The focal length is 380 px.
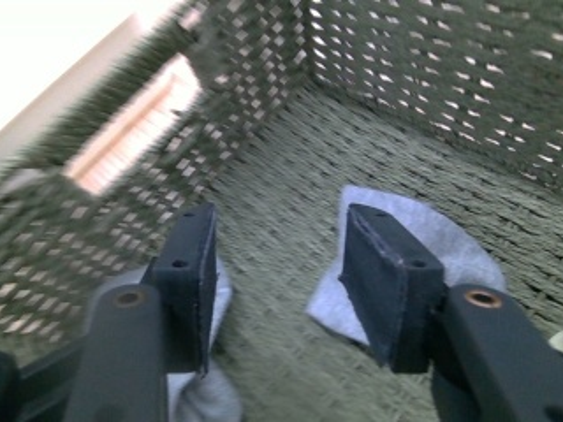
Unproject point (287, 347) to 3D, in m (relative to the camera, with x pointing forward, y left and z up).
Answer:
(0.202, -0.003, -0.072)

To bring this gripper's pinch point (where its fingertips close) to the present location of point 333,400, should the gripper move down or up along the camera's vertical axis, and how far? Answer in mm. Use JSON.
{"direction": "down", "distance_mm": 86}

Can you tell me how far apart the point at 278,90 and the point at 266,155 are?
44 mm

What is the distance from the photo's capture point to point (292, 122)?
0.265 metres

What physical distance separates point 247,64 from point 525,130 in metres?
0.150

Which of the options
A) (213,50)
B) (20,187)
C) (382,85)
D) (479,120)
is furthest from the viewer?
(382,85)

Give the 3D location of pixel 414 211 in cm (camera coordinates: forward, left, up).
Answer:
(19.9, -6.6, 0.0)

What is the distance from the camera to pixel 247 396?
0.640ft

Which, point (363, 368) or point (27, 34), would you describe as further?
point (27, 34)

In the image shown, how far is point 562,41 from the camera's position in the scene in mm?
161

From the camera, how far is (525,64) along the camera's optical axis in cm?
17.8

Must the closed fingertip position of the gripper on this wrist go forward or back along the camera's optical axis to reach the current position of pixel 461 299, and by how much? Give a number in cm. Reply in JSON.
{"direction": "back", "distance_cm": 4.3}

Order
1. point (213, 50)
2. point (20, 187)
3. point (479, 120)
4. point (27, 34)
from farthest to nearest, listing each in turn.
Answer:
point (27, 34)
point (479, 120)
point (213, 50)
point (20, 187)

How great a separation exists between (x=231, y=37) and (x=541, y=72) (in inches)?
5.67

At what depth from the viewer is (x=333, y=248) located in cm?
22.2

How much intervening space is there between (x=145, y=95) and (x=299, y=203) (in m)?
0.163

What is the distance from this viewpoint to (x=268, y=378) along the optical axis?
0.197 meters

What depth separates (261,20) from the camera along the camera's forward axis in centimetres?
20.8

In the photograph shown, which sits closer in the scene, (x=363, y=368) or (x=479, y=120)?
(x=363, y=368)

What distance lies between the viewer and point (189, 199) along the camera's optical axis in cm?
24.4

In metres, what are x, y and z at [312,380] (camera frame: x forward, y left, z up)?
(0.193, -0.015, -0.085)

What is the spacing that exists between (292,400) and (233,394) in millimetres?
30

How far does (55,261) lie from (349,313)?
15.3 centimetres

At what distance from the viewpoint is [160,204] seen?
226 millimetres

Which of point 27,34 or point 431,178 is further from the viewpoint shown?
point 27,34

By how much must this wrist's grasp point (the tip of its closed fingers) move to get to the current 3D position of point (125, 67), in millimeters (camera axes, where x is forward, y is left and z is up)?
(44, 65, 67)

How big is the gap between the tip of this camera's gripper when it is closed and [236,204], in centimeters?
13.4
